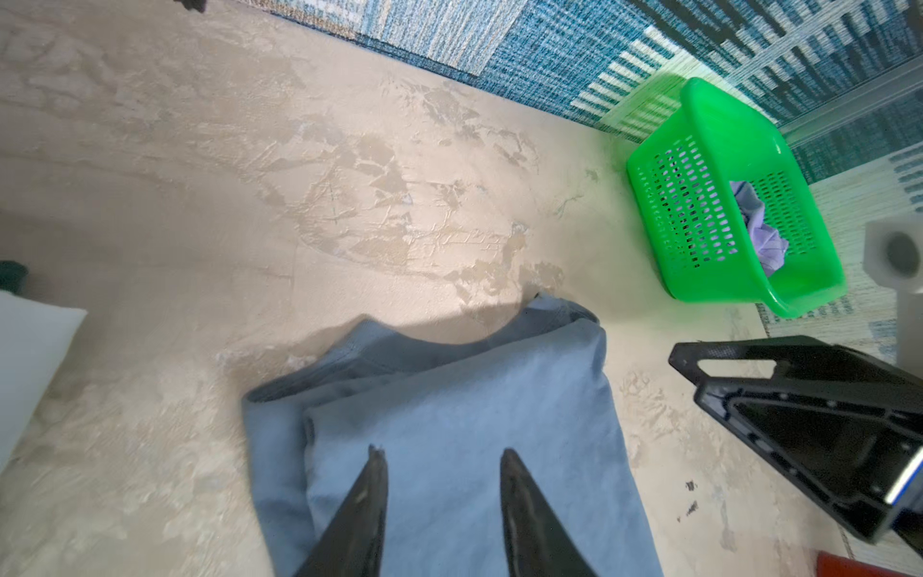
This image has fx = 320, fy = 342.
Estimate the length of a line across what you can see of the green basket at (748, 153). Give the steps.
Physical size ≈ 20.6 cm
Opposite edges: (681, 105), (766, 304)
Size in pixels = √((766 − 681)² + (304 − 105)²) = 216 px
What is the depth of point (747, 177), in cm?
56.0
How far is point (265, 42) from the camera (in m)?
0.223
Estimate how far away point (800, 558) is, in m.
0.390
